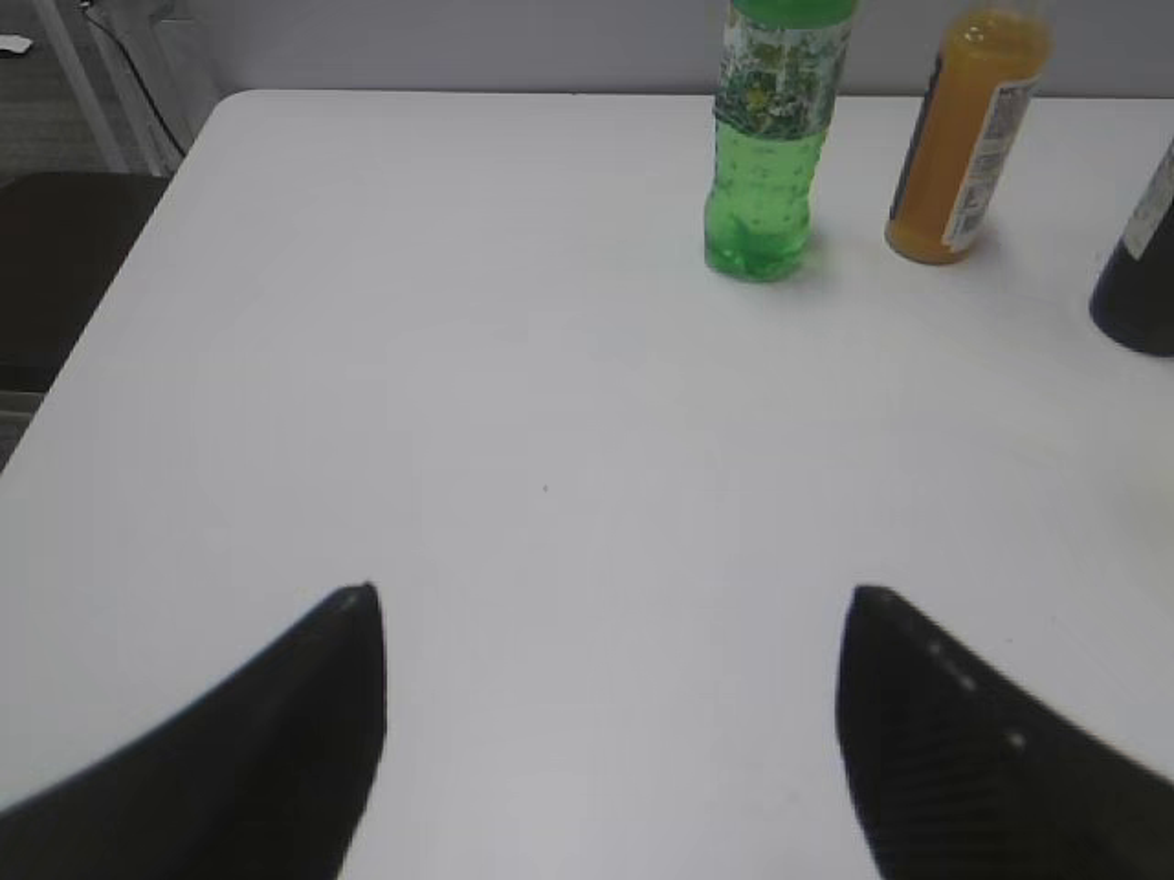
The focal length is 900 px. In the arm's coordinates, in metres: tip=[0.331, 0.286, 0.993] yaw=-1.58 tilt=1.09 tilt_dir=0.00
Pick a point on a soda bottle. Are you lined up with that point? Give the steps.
Soda bottle: at (769, 154)
Spot straight below the gripper: below the image
Error right in the image ≈ 0.079 m
Error up in the image ≈ 0.323 m
Image right, in the arm's axes = (cos(yaw), sin(yaw)) = (cos(-1.58), sin(-1.58)) = (-0.009, -1.000)
Image up, in the arm's axes = (-sin(yaw), cos(yaw)) = (1.000, -0.009)
Move = error right × image right + error up × image up = 0.079 × (-0.009, -1.000) + 0.323 × (1.000, -0.009) = (0.322, -0.082) m
New position = tip + move = (0.331, 0.286) + (0.322, -0.082) = (0.653, 0.204) m
Length of the move = √(0.322² + (-0.082)²) = 0.332 m
Lined up (within 0.02 m)? 0.332 ≥ 0.02, so no
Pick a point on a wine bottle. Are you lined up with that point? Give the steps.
Wine bottle: at (1138, 275)
Spot straight below the gripper: below the image
Error right in the image ≈ 0.257 m
Error up in the image ≈ 0.287 m
Image right, in the arm's axes = (cos(yaw), sin(yaw)) = (cos(-1.58), sin(-1.58)) = (-0.009, -1.000)
Image up, in the arm's axes = (-sin(yaw), cos(yaw)) = (1.000, -0.009)
Move = error right × image right + error up × image up = 0.257 × (-0.009, -1.000) + 0.287 × (1.000, -0.009) = (0.285, -0.260) m
New position = tip + move = (0.331, 0.286) + (0.285, -0.260) = (0.616, 0.026) m
Length of the move = √(0.285² + (-0.260)²) = 0.386 m
Lined up (within 0.02 m)? 0.386 ≥ 0.02, so no
